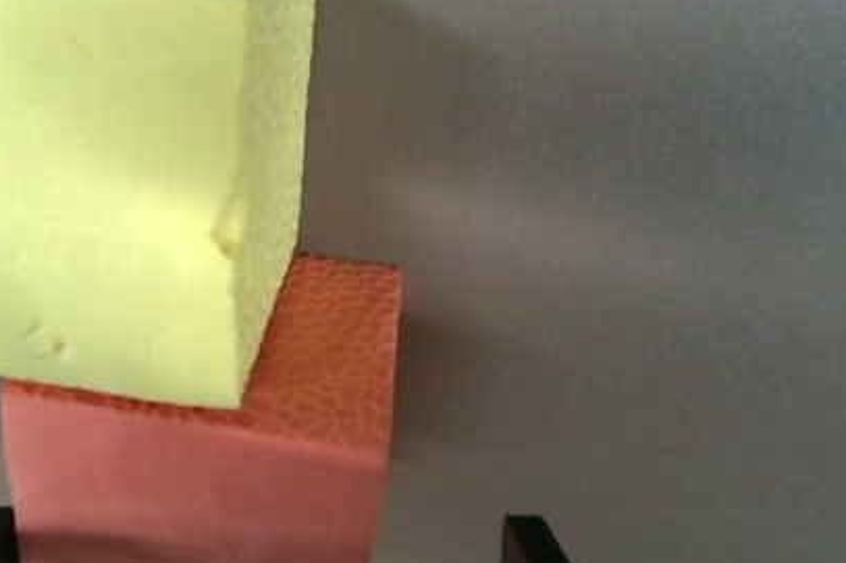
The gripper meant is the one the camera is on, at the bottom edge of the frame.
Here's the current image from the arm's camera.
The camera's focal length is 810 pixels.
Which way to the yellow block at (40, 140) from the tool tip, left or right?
Left
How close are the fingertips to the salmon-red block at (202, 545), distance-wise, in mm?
~41 mm
